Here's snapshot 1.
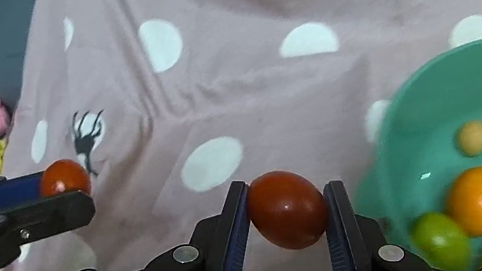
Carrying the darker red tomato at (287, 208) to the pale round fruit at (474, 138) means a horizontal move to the right in the frame.
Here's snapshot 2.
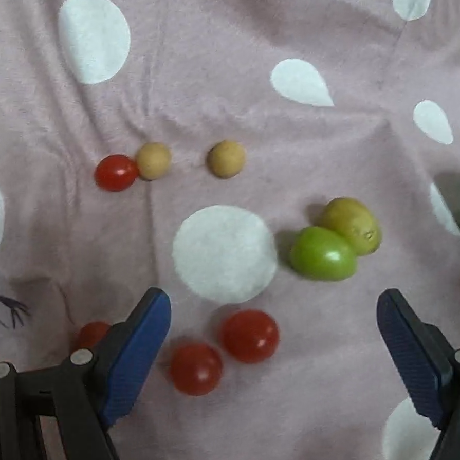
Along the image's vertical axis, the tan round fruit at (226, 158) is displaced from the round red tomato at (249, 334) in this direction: up.
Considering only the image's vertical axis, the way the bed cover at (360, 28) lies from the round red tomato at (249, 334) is up.
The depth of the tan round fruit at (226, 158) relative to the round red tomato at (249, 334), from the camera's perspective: farther.
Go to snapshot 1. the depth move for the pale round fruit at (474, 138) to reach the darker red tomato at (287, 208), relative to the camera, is closer
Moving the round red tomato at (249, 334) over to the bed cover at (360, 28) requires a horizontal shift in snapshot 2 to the right.
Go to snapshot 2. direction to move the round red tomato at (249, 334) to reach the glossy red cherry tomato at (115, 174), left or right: left
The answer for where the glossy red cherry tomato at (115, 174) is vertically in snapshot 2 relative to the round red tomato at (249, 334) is up.
